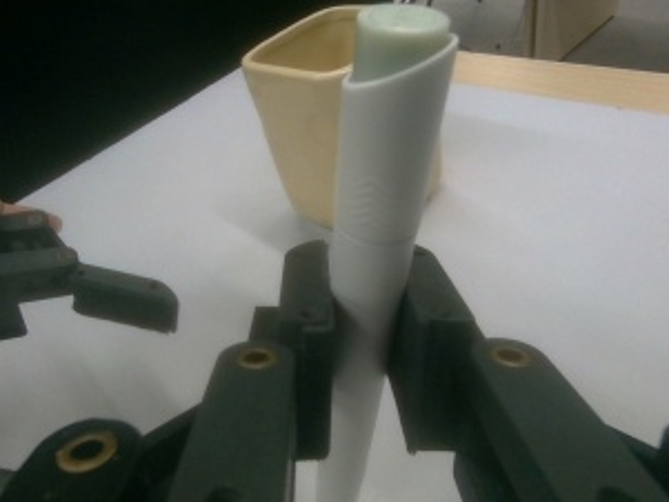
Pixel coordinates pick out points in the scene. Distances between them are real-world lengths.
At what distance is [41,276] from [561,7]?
196.0cm

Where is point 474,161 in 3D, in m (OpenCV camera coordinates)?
(0.095, -0.062, 0.335)

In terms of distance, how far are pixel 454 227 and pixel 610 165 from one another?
10.6 cm

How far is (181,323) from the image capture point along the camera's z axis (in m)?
0.282

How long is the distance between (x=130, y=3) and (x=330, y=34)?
293 millimetres

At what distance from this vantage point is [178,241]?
342mm

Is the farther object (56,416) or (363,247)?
(56,416)

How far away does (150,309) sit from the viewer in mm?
183

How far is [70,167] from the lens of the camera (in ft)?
1.586

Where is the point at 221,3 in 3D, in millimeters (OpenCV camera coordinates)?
(-129, -283, 539)

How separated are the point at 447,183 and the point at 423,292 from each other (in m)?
0.255

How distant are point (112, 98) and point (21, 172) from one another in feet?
0.381

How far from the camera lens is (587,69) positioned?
0.436m

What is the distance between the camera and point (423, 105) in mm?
63

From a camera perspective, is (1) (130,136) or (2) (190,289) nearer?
(2) (190,289)

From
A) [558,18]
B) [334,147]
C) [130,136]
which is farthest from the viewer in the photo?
[558,18]

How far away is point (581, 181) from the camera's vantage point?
29.9cm

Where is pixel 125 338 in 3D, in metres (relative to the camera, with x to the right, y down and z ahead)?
(-0.125, 0.052, 0.283)

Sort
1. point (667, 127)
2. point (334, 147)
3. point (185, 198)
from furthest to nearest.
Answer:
point (185, 198)
point (667, 127)
point (334, 147)

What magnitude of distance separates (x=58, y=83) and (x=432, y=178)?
37.9cm

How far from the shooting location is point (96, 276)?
6.88 inches

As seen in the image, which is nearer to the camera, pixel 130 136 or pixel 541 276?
pixel 541 276

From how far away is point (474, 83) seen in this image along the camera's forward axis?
45.9 centimetres
